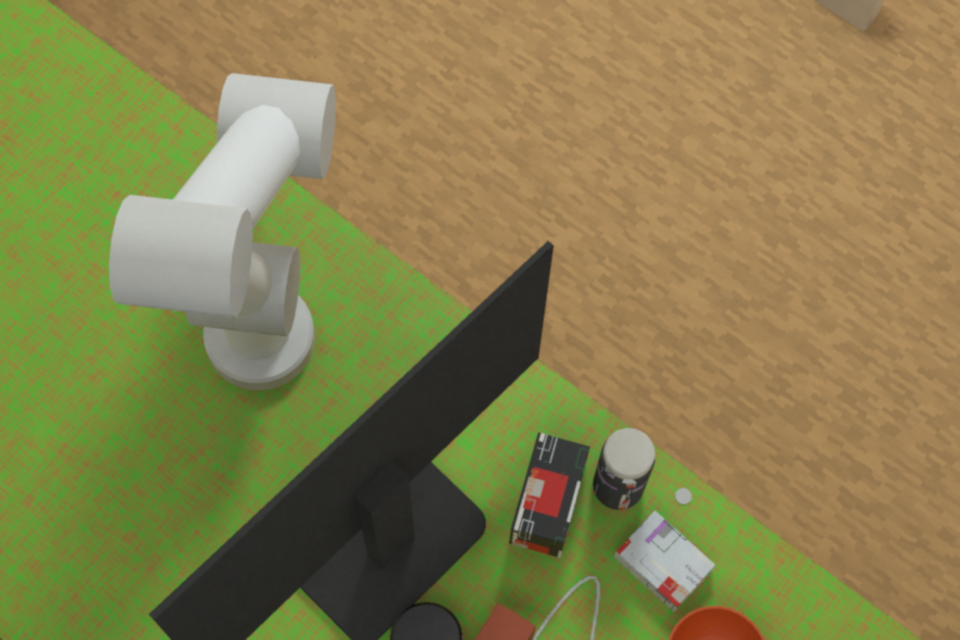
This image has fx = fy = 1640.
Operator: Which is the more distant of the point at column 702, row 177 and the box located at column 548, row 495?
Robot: the point at column 702, row 177
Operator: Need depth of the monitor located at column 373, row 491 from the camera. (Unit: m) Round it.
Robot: about 1.7 m
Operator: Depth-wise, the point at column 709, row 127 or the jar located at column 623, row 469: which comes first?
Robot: the jar located at column 623, row 469
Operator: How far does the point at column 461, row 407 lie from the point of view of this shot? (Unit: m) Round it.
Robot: about 1.8 m
